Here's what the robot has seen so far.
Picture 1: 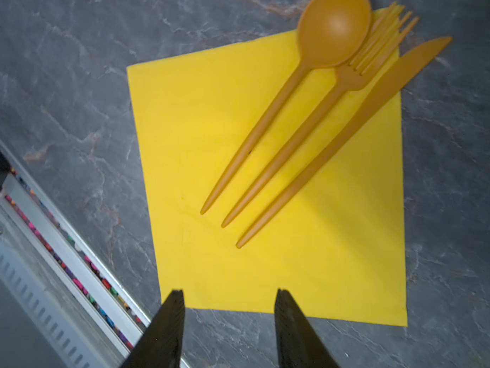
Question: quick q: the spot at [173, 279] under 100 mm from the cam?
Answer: No.

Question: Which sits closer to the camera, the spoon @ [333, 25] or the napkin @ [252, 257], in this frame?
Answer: The spoon is nearer.

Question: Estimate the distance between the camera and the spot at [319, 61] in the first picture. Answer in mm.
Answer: The camera is 158 mm from the spot at [319, 61] in the first picture.

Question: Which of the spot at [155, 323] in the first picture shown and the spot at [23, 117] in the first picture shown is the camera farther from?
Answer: Probably the spot at [23, 117] in the first picture shown.

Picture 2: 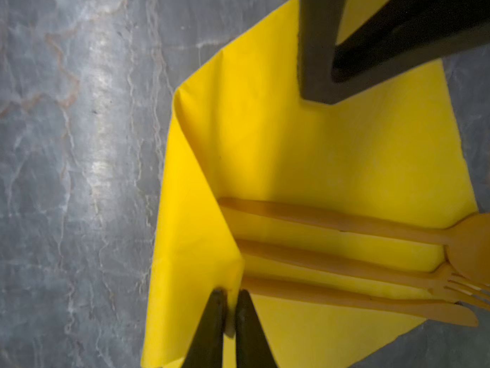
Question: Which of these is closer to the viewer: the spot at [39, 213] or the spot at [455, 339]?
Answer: The spot at [39, 213] is in front.

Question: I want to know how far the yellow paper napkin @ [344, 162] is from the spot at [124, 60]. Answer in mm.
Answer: Approximately 108 mm.

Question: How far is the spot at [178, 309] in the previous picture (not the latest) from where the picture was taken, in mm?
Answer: It's about 89 mm away.

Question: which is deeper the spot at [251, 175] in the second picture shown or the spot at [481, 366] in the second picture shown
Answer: The spot at [481, 366] in the second picture shown.

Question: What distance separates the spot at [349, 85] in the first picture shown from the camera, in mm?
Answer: Close to 161 mm.

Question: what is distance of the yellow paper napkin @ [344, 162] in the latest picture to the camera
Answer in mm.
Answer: Roughly 121 mm.

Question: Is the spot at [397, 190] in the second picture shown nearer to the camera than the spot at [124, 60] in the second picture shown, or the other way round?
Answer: The spot at [124, 60] in the second picture shown is nearer the lens.

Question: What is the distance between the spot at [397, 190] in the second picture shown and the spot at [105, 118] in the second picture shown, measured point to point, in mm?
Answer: The distance is about 147 mm.

